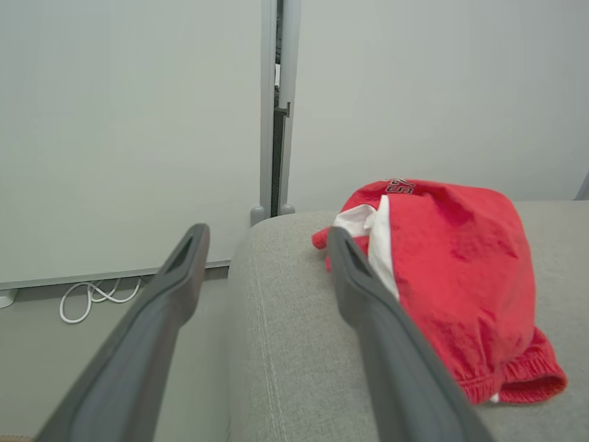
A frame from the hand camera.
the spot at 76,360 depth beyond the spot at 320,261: 0.230 metres
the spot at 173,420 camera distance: 0.533 metres
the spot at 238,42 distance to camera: 0.601 metres
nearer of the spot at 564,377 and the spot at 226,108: the spot at 564,377
